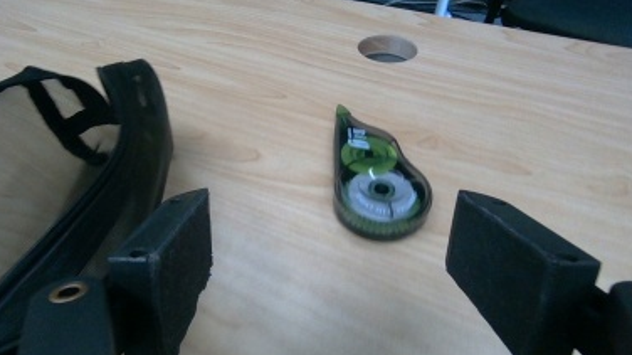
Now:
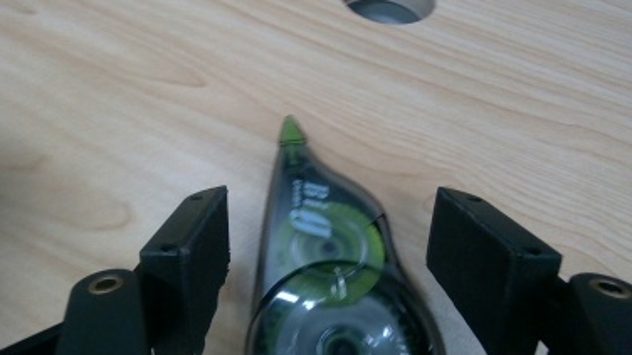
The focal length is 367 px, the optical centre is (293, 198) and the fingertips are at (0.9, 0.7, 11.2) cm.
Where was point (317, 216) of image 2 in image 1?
[361, 141]
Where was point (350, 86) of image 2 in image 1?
[370, 94]
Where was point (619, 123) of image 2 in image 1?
[530, 104]
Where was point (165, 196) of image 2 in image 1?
[275, 146]
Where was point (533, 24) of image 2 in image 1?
[478, 58]
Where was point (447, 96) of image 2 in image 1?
[427, 96]
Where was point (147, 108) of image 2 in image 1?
[256, 109]
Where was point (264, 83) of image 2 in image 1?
[320, 94]
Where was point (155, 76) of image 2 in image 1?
[257, 94]
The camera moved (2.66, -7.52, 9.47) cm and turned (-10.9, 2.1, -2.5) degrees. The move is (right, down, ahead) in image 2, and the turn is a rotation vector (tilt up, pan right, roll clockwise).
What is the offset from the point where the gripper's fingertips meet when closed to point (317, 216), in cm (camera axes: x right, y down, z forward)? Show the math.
Match in image 1: (361, 141)
Lens distortion: small
With the camera's turn undone = (361, 141) rotated by (10.9, -2.1, 2.5) degrees = (354, 70)
Parallax in y = 70 - 216 = -146 px
Pixels from centre = 70 - 198 = -128 px
Depth = (focal length × move down - pixels from centre × move ahead) / parallax = (367 × (-7.52) - (-128) × 9.47) / (-146) = (-2759.84 - (-1212.16)) / (-146) = -1547.68 / (-146) = 10.6 cm
Right of the camera = (x - centre x) × depth / focal length = (317 - 293) × 10.6 / 367 = 0.7 cm
Down from the camera = (y - centre y) × depth / focal length = (216 - 198) × 10.6 / 367 = 0.5 cm
Offset = (right, down, depth) - fingertips = (0.7, 0.5, 10.6) - (0.9, 0.7, 11.2) = (-0.2, -0.2, -0.6) cm
Between the fingers? yes
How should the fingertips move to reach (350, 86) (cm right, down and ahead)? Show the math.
Match in image 1: (370, 94)
Lens distortion: small
With the camera's turn undone = (370, 94) rotated by (10.9, -2.1, 2.5) degrees = (368, 18)
Parallax in y = 18 - 86 = -68 px
Pixels from centre = 18 - 198 = -180 px
Depth = (focal length × move down - pixels from centre × move ahead) / parallax = (367 × (-7.52) - (-180) × 9.47) / (-68) = (-2759.84 - (-1704.6)) / (-68) = -1055.24 / (-68) = 15.5 cm
Right of the camera = (x - centre x) × depth / focal length = (350 - 293) × 15.5 / 367 = 2.4 cm
Down from the camera = (y - centre y) × depth / focal length = (86 - 198) × 15.5 / 367 = -4.7 cm
Offset = (right, down, depth) - fingertips = (2.4, -4.7, 15.5) - (0.9, 0.7, 11.2) = (1.5, -5.4, 4.3) cm
Between the fingers? no
